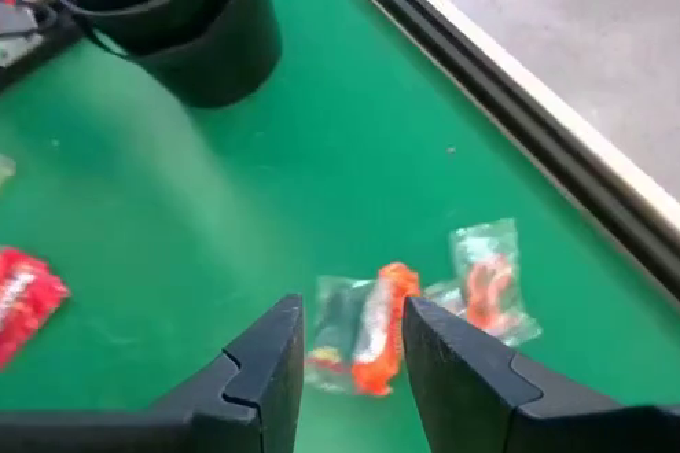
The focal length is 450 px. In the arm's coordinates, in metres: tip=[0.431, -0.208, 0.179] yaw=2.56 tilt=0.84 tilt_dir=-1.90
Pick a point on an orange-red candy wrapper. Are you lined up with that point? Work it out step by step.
Orange-red candy wrapper: pixel (14, 295)
Going straight down, the gripper lands at: (421, 402)
Gap right in the picture ≈ -0.307 m
Gap up in the picture ≈ 0.085 m
Picture right, in the arm's axes = (cos(yaw), sin(yaw)) = (cos(2.56), sin(2.56)) = (-0.836, 0.549)
Picture up, in the arm's axes = (-sin(yaw), cos(yaw)) = (-0.549, -0.836)
Move = gap right × picture right + gap up × picture up = -0.307 × (-0.836, 0.549) + 0.085 × (-0.549, -0.836) = (0.210, -0.240) m
Target = tip + move = (0.431, -0.208) + (0.210, -0.240) = (0.641, -0.448) m
Length of the move = √(0.210² + (-0.240)²) = 0.319 m
Lined up (within 0.02 m)? 0.319 ≥ 0.02, so no
